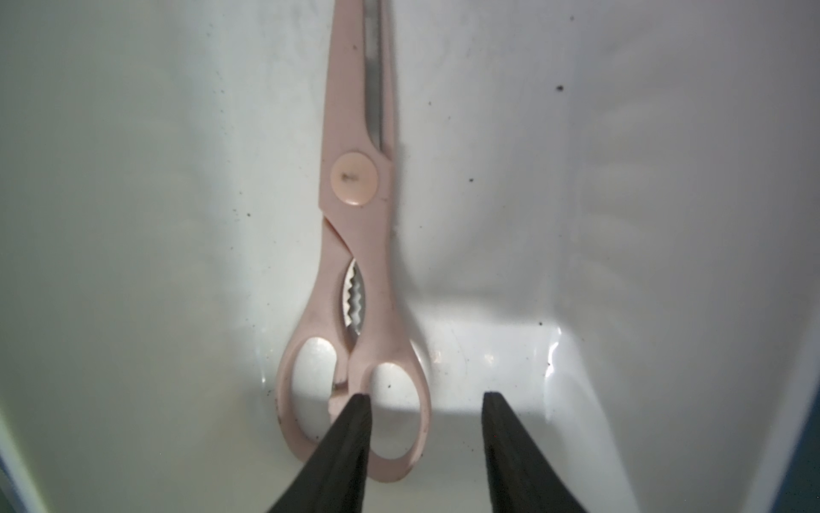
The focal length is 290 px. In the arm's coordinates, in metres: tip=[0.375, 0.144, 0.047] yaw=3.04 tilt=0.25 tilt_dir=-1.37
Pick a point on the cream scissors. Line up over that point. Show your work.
Cream scissors: pixel (357, 164)
Where the gripper would land: (431, 360)
Error right in the picture ~ -0.027 m
Error up in the picture ~ 0.076 m
Picture right, in the arm's axes = (cos(yaw), sin(yaw)) = (cos(3.04), sin(3.04)) = (-0.995, 0.101)
Picture up, in the arm's axes = (-sin(yaw), cos(yaw)) = (-0.101, -0.995)
Move = error right * picture right + error up * picture up = -0.027 * (-0.995, 0.101) + 0.076 * (-0.101, -0.995) = (0.019, -0.078) m
New position = tip + move = (0.375, 0.144) + (0.019, -0.078) = (0.394, 0.066) m
Length of the move = sqrt(0.019**2 + (-0.078)**2) = 0.080 m
Lined up to begin with (within 0.02 m)? 0.080 >= 0.02, so no
